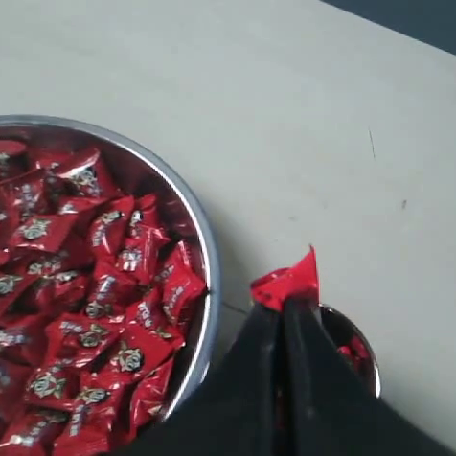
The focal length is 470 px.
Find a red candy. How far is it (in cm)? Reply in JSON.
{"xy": [84, 171], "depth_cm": 29.2}
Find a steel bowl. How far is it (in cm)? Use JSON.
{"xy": [139, 171], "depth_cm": 29.3}
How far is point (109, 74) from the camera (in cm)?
36.6
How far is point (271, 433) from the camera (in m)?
0.065
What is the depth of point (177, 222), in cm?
28.6
